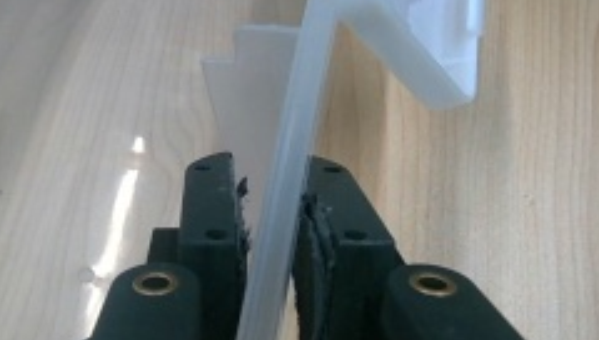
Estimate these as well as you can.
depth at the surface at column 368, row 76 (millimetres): 219
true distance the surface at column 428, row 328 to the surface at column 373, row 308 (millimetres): 16
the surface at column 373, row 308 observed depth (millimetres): 83
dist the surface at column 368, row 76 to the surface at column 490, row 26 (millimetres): 54
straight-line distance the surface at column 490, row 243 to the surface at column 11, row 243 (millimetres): 164
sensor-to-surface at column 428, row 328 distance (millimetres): 68
